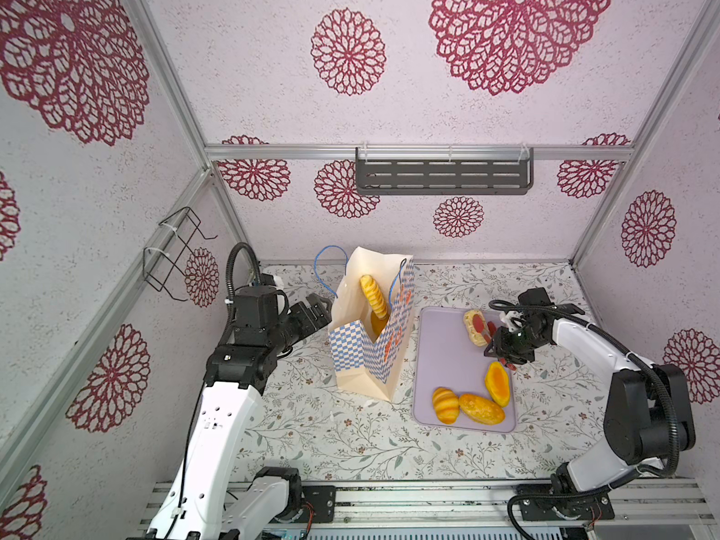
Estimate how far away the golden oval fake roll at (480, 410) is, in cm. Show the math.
Endpoints: (458, 399), (502, 421)
Physical size ~ 11.6 cm
Size in the image = sqrt((502 - 458)**2 + (421 - 399)**2) = 49 px
Focal length ~ 340 px
Depth = focal length * physical size / size in the image = 340 * 11.6 / 49 = 80.5 cm
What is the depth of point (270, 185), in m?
1.04
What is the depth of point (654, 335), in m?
0.92
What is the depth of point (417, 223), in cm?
116.9
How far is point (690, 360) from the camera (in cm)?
80.4
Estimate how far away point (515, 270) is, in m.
1.22
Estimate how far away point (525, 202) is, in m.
1.10
